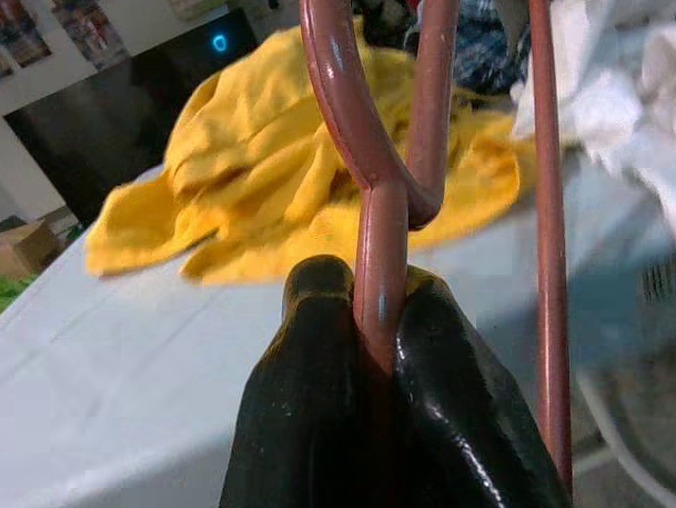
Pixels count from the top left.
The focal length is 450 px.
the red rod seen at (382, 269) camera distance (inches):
3
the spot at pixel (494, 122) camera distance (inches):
11
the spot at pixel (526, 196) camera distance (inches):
8
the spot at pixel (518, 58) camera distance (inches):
12
